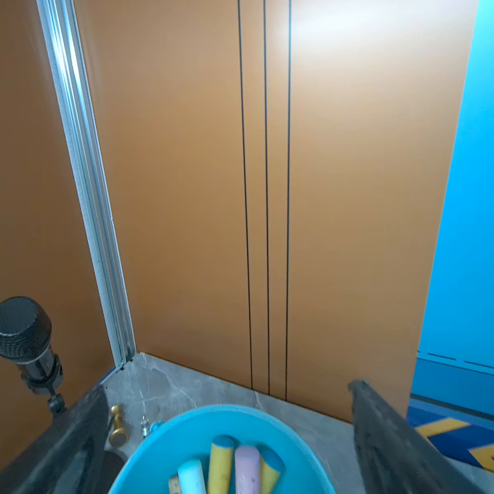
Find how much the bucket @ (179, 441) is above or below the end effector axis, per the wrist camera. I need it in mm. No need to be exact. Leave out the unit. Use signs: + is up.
-241
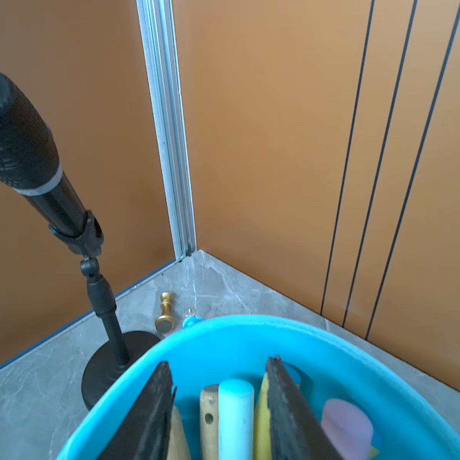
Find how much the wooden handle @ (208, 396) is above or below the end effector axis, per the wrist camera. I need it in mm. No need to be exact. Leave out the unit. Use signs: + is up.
-106
